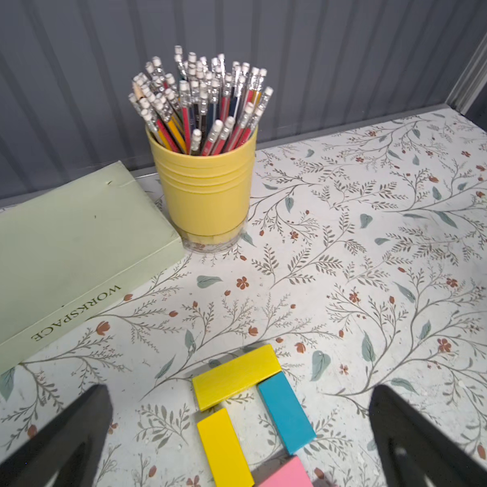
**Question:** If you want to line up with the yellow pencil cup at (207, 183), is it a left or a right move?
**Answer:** Left.

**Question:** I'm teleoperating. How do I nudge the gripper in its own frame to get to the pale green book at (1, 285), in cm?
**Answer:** Left 25.9 centimetres / down 8.5 centimetres / forward 18.4 centimetres.

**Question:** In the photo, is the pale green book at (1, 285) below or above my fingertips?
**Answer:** Above.

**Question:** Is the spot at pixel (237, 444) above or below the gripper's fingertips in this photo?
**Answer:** Below.

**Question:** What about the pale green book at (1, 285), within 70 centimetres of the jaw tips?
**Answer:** Yep.

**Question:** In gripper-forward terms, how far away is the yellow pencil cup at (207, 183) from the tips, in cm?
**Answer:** 20.7 centimetres.

